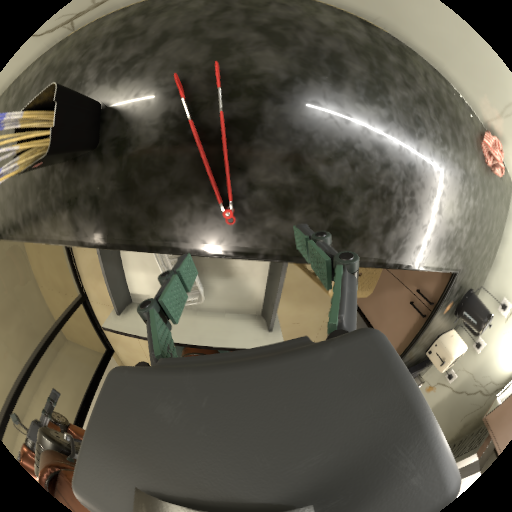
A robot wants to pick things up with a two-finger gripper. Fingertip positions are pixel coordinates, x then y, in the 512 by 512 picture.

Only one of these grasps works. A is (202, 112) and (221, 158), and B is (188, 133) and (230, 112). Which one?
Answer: B

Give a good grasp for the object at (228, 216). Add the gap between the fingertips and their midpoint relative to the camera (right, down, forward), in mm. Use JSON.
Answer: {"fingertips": [[191, 144], [233, 133]], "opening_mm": 69, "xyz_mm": [-68, -182, 250]}

